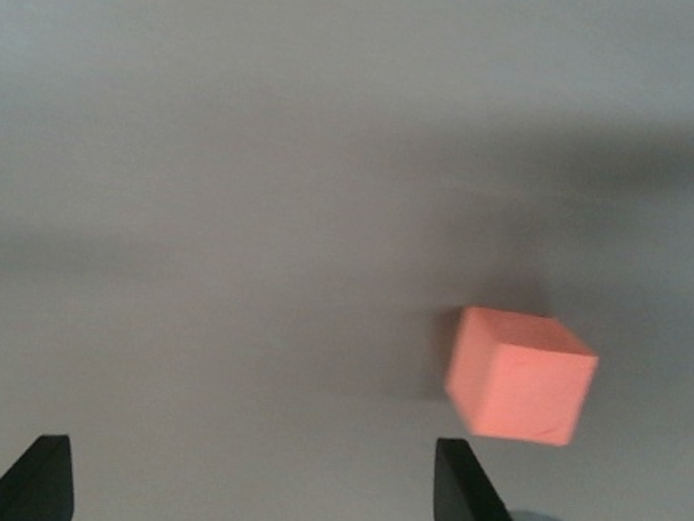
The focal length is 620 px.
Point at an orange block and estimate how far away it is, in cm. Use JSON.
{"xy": [518, 379], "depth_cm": 36.5}
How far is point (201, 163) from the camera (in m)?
0.387
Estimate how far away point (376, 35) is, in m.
0.369
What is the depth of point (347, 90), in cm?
37.7
